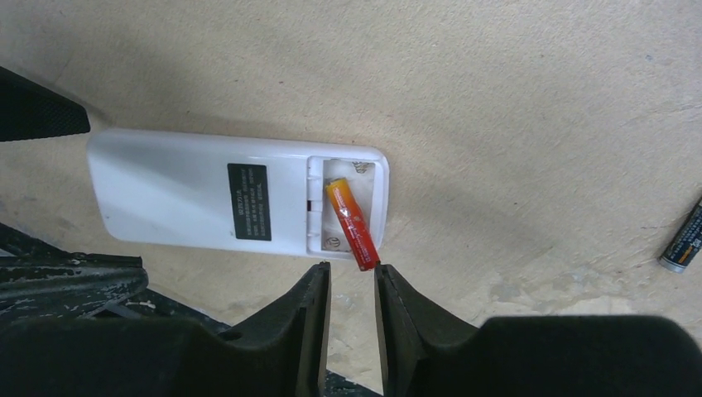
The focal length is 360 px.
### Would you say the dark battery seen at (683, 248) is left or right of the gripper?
right

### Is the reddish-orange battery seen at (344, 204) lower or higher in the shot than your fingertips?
higher

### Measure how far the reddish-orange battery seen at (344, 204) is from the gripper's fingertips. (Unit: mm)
27

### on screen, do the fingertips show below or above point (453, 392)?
above

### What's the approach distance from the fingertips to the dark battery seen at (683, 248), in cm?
1.6

